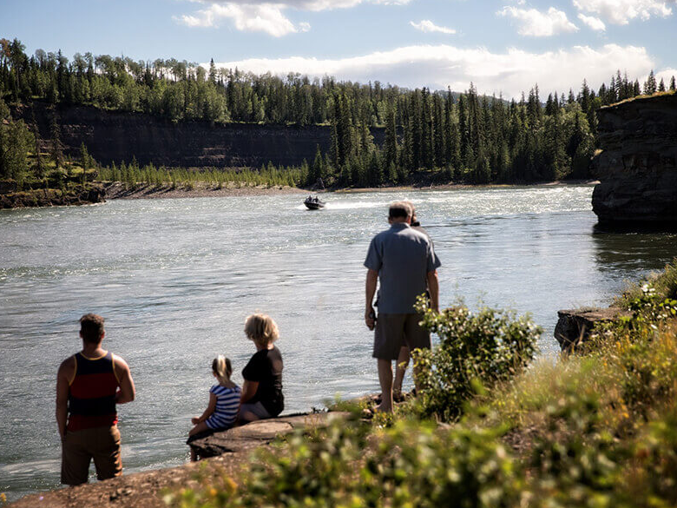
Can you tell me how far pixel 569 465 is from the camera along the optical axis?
135 inches

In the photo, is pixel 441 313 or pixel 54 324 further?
pixel 54 324

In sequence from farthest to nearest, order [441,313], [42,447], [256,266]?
[256,266] → [42,447] → [441,313]

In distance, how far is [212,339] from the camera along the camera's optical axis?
51.0ft

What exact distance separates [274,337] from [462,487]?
4.15 m

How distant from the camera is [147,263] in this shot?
104 ft

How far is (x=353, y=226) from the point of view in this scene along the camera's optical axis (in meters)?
49.4

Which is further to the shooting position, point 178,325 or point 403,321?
point 178,325

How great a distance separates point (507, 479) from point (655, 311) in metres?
6.55

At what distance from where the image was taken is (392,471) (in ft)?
11.8

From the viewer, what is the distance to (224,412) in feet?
23.8

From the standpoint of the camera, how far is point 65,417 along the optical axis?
6.47m

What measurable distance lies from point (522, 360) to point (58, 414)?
4.55 meters

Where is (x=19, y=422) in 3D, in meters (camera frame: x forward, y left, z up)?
(10.31, 4.84, -2.55)

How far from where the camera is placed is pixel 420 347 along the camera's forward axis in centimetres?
738

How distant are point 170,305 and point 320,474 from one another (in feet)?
57.6

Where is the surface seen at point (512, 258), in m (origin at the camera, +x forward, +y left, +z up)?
(27.90, -7.13, -0.18)

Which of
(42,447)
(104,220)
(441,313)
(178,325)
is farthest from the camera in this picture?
(104,220)

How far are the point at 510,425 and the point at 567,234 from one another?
1315 inches

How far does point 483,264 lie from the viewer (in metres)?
26.5

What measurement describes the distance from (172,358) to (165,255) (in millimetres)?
21531

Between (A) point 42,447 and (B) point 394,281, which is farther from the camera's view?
(A) point 42,447

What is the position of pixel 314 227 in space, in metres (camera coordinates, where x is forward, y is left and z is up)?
(49.18, 1.73, 1.88)
